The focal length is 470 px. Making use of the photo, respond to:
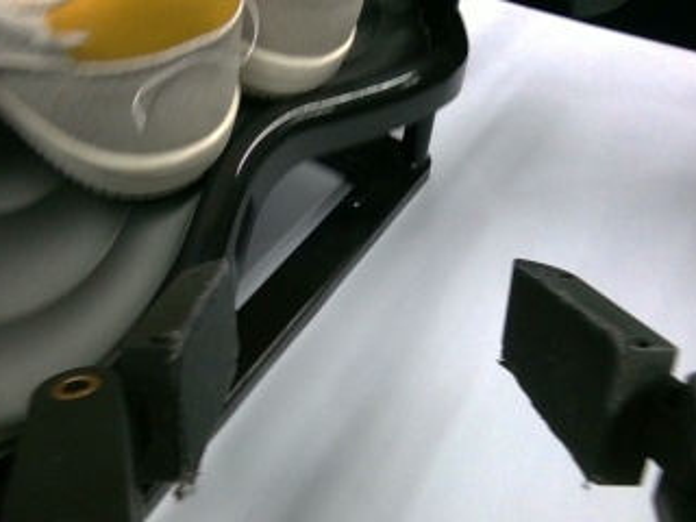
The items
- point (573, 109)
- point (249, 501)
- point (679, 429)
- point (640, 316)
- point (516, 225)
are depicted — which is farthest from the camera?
point (573, 109)

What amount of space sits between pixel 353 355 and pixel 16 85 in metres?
0.176

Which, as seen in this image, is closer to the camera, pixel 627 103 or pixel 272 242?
pixel 272 242

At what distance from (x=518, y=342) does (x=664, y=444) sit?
0.109ft

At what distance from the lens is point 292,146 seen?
173 mm

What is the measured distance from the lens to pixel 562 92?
36.8 cm

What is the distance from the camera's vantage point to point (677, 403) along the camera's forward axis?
2.68 inches

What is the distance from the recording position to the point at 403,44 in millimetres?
218

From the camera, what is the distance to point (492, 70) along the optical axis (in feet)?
1.253

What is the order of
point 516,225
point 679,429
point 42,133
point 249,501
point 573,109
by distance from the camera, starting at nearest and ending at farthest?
point 679,429
point 42,133
point 249,501
point 516,225
point 573,109

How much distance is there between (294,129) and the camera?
17.2 centimetres

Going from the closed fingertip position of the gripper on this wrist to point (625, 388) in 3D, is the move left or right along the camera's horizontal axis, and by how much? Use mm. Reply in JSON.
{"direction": "right", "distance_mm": 35}

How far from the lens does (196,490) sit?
0.200 m

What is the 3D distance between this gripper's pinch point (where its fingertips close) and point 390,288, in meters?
0.148

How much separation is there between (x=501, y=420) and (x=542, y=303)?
15.1 cm

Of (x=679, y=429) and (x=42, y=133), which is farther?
(x=42, y=133)

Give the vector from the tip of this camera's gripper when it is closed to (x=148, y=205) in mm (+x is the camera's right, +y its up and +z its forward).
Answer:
(-69, 25, 35)

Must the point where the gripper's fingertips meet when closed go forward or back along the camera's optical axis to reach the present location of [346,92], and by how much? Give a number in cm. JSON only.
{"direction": "forward", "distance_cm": 7.0}

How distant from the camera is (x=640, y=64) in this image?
15.46 inches

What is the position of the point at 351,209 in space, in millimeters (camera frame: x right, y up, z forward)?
(2, 30, 278)

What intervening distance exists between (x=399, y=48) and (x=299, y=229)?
0.378 ft

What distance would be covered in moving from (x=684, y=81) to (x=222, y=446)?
0.428 meters

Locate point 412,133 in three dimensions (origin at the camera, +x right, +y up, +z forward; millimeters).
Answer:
(39, 77, 289)

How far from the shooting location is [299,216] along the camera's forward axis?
0.288 metres

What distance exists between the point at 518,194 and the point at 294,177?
144mm

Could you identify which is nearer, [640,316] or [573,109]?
[640,316]

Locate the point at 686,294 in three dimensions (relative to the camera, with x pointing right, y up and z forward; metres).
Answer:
(0.185, -0.018, 0.263)
